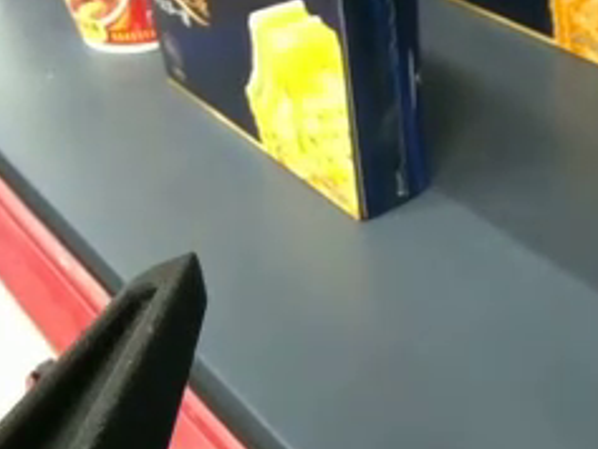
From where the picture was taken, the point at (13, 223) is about 369 millimetres away.
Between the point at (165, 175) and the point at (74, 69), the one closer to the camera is the point at (165, 175).
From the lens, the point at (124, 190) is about 374 millimetres away.
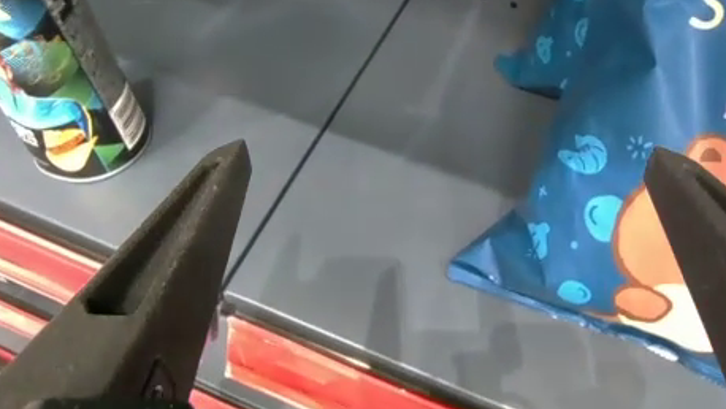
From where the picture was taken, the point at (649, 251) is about 207 millimetres away.
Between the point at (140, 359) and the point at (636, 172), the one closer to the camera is the point at (140, 359).
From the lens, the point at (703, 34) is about 178 millimetres away.
